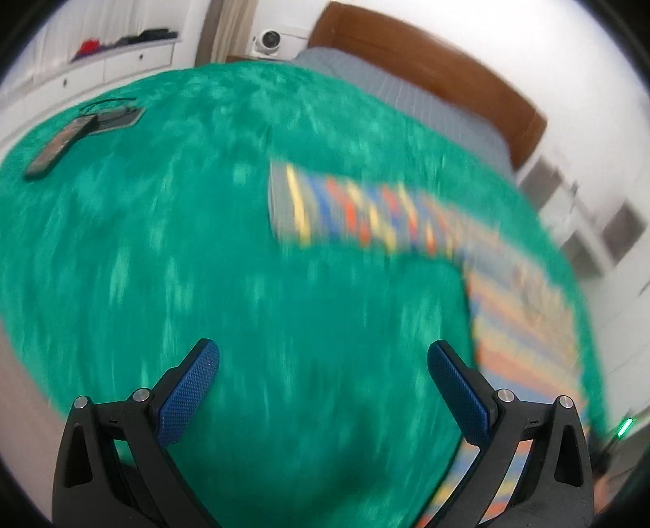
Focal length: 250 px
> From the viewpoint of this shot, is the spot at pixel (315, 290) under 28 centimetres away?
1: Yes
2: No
1: Yes
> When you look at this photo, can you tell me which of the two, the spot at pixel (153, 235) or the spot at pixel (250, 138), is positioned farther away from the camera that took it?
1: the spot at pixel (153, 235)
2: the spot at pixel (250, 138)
2: the spot at pixel (250, 138)
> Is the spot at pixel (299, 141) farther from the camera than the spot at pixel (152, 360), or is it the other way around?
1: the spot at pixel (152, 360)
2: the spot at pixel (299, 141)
2: the spot at pixel (299, 141)
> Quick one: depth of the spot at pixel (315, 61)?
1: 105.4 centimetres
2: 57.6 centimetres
1: 105.4 centimetres
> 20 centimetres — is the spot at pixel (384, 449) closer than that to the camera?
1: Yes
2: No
1: Yes
